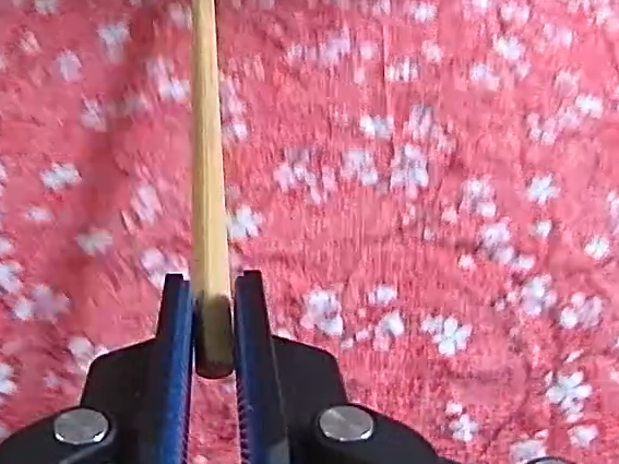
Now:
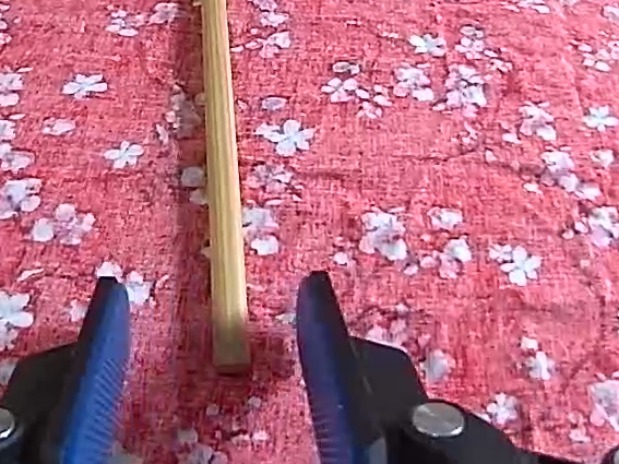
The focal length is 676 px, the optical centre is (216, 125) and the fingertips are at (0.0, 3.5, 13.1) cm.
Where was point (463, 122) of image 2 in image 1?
[404, 202]
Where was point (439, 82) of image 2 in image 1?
[384, 163]
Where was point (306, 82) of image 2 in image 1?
[258, 169]
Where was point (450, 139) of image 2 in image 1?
[390, 218]
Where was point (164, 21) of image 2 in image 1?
[132, 112]
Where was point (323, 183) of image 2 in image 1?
[269, 266]
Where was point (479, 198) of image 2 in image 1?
[415, 274]
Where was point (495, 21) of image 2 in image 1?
[444, 98]
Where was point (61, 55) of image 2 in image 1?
[40, 145]
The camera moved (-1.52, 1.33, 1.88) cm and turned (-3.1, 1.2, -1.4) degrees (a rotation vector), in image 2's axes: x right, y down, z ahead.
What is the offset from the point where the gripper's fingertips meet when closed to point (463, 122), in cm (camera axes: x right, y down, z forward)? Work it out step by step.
Same point in image 1: (404, 202)
Lens distortion: too large to triangulate
Estimated depth ~ 16.6 cm
Right of the camera ~ 6.4 cm
Down from the camera ~ -0.1 cm
Offset = (right, down, depth) - fingertips = (6.4, -0.1, 16.6) - (0.0, 3.5, 13.1) = (6.4, -3.6, 3.5) cm
Would the fingertips close on that exact spot? no
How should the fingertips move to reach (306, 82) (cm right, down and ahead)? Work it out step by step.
Same point in image 1: (258, 169)
Lens distortion: small
With the camera's turn undone = (258, 169) rotated by (3.1, -1.2, 1.4) degrees = (243, 133)
Disparity in x = 243 - 306 = -63 px
Pixels from centre = 243 - 216 = 27 px
Depth = (focal length * move right - pixels from centre * move ahead) / disparity = (676 * (-1.52) - 27 * 1.88) / (-63) = (-1027.52 - 50.76) / (-63) = -1078.28 / (-63) = 17.1 cm
Right of the camera = (x - centre x) * depth / focal length = (306 - 216) * 17.1 / 676 = 2.3 cm
Down from the camera = (y - centre y) * depth / focal length = (82 - 125) * 17.1 / 676 = -1.1 cm
Offset = (right, down, depth) - fingertips = (2.3, -1.1, 17.1) - (0.0, 3.5, 13.1) = (2.3, -4.6, 4.0) cm
Would the fingertips close on that exact spot? no
